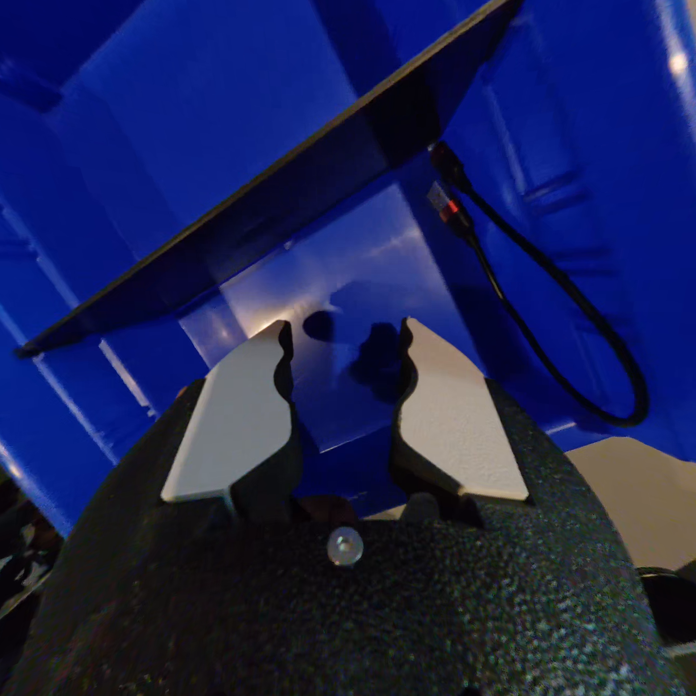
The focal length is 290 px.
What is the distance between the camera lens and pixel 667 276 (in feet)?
0.236

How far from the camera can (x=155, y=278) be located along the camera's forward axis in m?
0.115

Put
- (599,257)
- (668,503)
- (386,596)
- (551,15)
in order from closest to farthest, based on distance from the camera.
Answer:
(386,596) < (551,15) < (599,257) < (668,503)

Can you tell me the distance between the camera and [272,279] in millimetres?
176

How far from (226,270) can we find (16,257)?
86mm

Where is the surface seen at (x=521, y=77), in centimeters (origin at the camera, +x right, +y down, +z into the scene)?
(4.8, -7.5, 8.1)

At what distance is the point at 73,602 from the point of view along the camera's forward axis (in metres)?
0.046

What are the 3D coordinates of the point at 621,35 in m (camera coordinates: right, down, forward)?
(0.054, -0.061, 0.057)

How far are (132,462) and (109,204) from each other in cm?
18.2

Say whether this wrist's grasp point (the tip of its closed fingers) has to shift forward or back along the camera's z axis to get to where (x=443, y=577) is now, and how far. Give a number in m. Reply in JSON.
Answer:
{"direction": "back", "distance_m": 0.097}

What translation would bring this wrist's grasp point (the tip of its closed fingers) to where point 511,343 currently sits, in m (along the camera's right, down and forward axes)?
(0.092, 0.007, 0.020)

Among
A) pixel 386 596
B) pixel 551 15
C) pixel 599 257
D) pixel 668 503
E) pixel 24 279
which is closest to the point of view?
pixel 386 596

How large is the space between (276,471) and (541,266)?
111 mm

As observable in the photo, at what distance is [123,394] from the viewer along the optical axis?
0.475 feet

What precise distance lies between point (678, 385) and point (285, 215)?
146 millimetres

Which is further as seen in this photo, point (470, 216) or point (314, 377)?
point (314, 377)

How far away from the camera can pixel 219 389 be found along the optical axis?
8.8 centimetres

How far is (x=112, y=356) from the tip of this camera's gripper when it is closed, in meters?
0.119

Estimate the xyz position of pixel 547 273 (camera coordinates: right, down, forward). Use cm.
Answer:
(7.5, -2.8, 11.0)

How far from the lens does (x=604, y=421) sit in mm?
117

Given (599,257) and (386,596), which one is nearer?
(386,596)

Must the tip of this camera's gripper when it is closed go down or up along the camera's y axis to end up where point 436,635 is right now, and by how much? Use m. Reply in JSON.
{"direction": "down", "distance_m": 0.050}

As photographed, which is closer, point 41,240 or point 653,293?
point 653,293

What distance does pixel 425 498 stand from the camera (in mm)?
60

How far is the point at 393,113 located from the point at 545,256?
7.1cm

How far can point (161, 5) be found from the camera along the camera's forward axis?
0.478ft
